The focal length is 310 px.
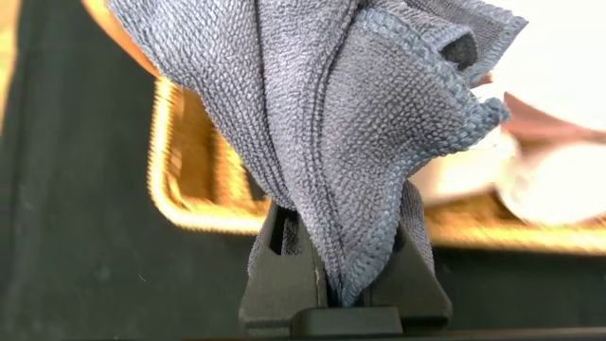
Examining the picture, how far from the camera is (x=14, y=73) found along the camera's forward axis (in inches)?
10.53

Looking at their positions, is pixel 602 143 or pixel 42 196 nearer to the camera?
pixel 602 143

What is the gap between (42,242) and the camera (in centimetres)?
24.3

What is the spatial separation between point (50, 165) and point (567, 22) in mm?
395

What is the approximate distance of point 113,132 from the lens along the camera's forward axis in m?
0.254

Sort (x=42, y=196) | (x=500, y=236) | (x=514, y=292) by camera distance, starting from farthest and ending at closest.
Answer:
(x=42, y=196) → (x=514, y=292) → (x=500, y=236)

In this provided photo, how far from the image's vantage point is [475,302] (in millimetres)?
203

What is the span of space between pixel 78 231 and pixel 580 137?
1.164ft

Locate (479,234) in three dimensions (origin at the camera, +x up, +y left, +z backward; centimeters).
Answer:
(-3.5, -9.7, -16.2)

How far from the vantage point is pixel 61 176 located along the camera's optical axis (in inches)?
9.87

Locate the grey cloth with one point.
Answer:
(360, 123)

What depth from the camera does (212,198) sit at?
229 mm

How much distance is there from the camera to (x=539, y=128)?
18.0 cm

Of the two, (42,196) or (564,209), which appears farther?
(42,196)

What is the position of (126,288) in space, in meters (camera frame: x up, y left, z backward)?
(-0.091, 0.130, -0.231)

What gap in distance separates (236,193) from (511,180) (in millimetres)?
183

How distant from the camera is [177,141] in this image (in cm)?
19.2

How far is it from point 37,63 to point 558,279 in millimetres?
443
